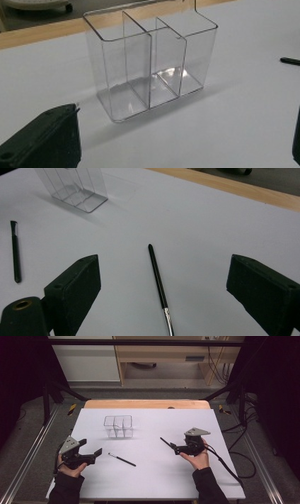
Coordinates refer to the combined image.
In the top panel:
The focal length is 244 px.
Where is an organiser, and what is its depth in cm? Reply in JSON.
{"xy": [150, 58], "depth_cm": 22.7}
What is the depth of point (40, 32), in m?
0.432
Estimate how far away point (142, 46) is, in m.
0.216
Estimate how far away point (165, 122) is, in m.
0.269
